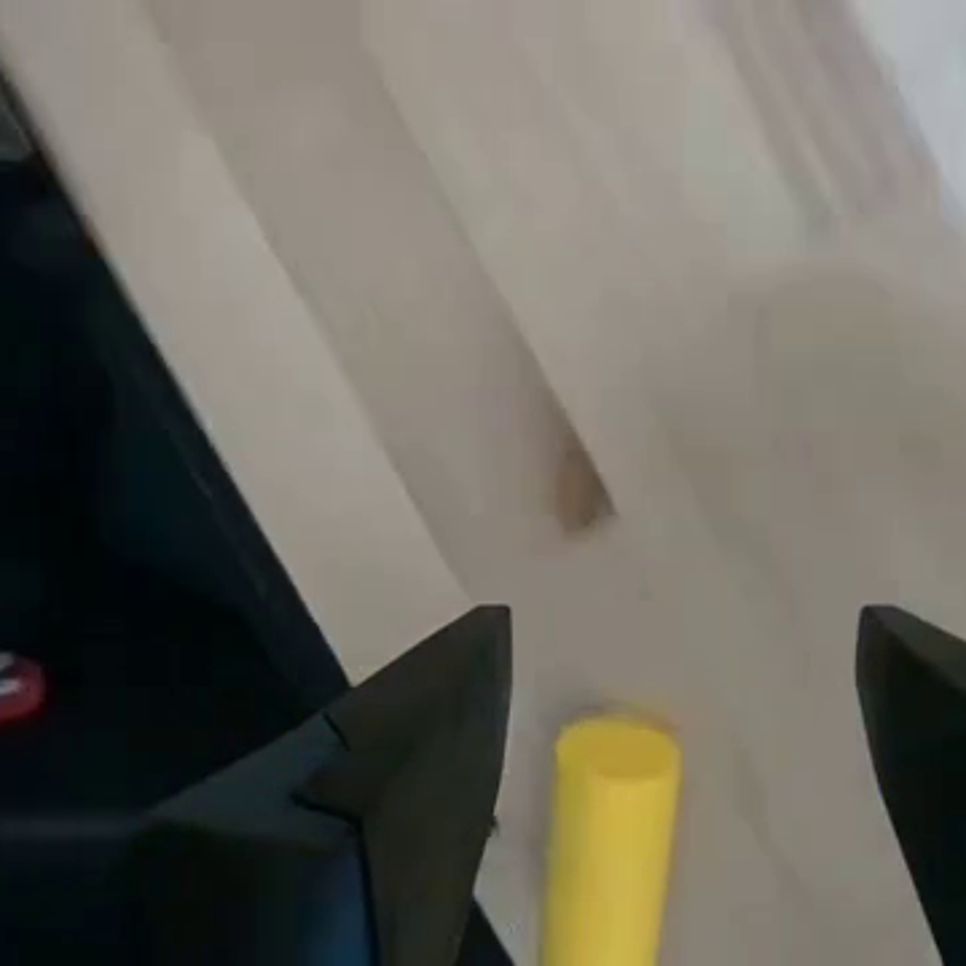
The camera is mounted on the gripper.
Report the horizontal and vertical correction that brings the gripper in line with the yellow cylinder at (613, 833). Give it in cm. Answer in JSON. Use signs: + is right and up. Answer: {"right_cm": -0.9, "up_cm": -8.8}
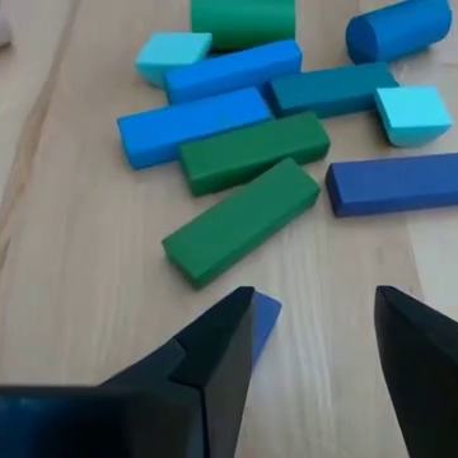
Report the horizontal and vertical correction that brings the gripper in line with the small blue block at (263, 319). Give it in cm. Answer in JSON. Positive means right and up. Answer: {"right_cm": -1.6, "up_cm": -3.8}
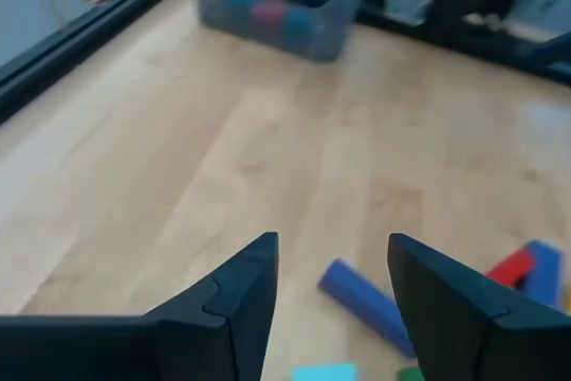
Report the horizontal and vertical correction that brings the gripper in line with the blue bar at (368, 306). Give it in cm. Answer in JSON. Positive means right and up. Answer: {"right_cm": 3.1, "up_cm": -8.3}
